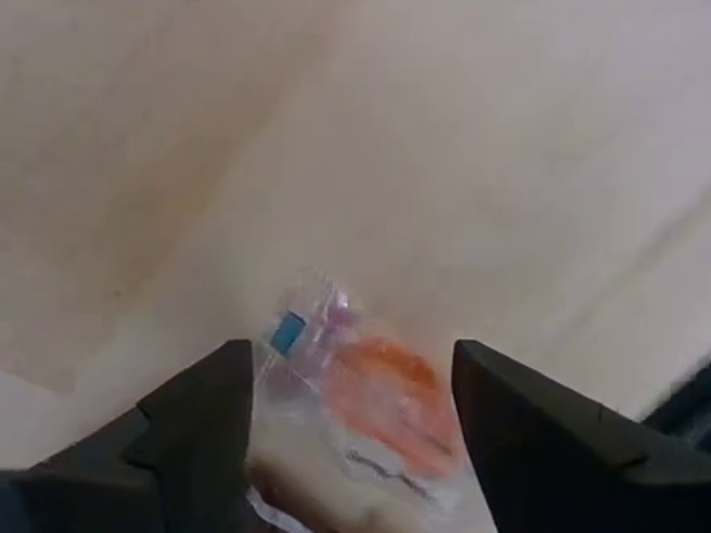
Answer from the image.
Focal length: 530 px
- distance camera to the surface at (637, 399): 16.7 cm.
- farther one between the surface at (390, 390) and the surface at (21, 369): The surface at (390, 390).
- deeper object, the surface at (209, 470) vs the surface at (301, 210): The surface at (301, 210).
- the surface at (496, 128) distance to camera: 11.0 cm.
